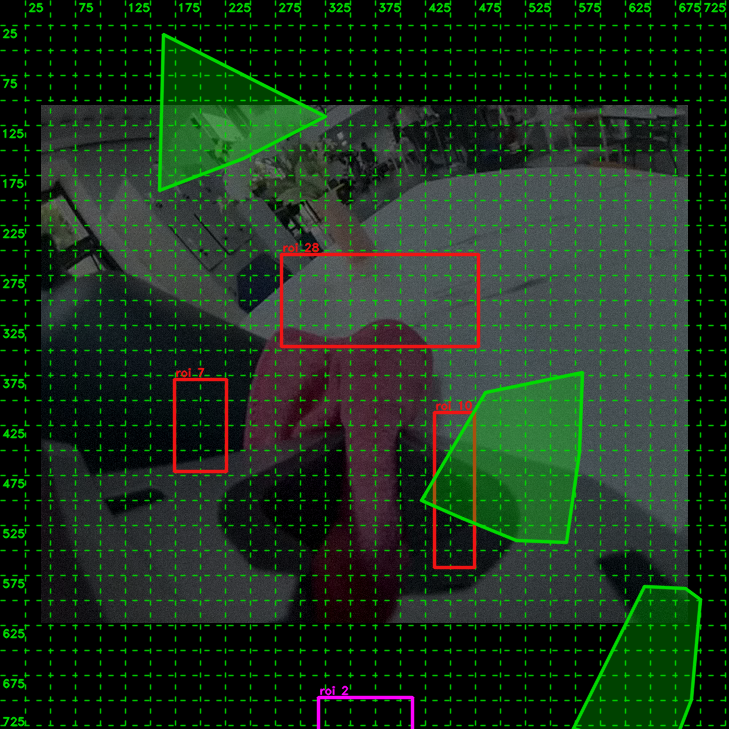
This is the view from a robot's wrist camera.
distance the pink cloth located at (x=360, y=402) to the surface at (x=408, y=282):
7.3 inches
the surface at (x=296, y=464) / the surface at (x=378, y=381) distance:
2.1 inches
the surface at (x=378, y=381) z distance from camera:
4.3 inches
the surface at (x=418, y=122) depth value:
76.2 inches
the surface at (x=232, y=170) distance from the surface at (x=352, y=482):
14.6 inches
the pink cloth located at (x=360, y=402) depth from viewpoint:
4.2 inches
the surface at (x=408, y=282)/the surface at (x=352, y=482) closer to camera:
the surface at (x=352, y=482)
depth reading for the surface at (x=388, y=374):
4.4 inches
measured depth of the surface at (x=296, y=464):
3.0 inches
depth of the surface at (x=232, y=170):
7.8 inches
